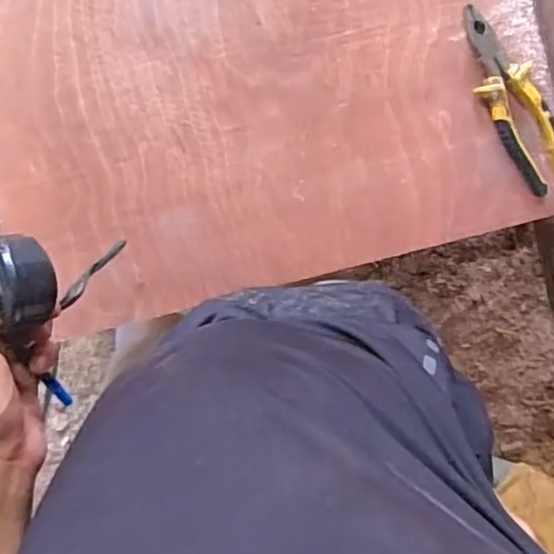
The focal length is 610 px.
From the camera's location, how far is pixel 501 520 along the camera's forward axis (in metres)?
0.32

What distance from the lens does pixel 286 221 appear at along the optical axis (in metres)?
0.62

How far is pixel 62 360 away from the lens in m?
1.43

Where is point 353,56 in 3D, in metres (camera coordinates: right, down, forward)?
(0.078, -0.226, 0.598)

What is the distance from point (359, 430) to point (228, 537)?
9.7 cm

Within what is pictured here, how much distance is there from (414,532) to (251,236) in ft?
1.28

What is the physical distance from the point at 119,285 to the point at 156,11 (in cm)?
27.4

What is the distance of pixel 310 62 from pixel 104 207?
251mm

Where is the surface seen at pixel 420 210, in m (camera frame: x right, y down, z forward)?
(0.146, -0.070, 0.613)

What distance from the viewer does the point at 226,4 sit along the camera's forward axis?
23.04 inches

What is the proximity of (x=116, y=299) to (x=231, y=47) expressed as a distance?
0.28 metres

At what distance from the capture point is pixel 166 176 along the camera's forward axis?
23.86 inches

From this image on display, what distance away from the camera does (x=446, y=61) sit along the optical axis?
1.979 feet

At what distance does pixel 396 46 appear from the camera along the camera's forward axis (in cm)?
59.9

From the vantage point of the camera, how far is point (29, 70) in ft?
1.93

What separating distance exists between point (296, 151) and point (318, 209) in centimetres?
6.3

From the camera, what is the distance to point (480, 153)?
614 millimetres

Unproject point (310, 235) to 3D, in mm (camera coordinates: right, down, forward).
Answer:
(35, -45, 618)

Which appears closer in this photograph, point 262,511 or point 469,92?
point 262,511
